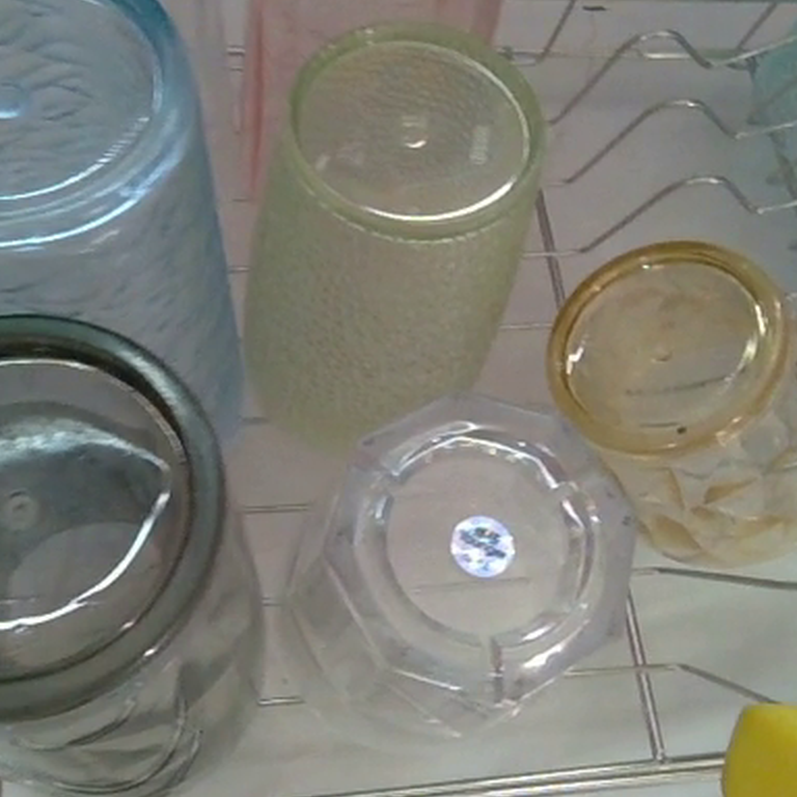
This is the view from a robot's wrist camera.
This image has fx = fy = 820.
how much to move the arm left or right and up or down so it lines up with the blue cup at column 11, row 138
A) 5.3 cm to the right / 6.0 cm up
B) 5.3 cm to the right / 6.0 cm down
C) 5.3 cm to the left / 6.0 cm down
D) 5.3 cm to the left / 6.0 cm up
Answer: D
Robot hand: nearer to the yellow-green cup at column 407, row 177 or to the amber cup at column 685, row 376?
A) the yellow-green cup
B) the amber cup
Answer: A
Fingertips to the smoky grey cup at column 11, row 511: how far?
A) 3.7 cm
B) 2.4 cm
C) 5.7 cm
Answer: C
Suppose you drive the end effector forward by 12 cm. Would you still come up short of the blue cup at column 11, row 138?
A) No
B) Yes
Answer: A
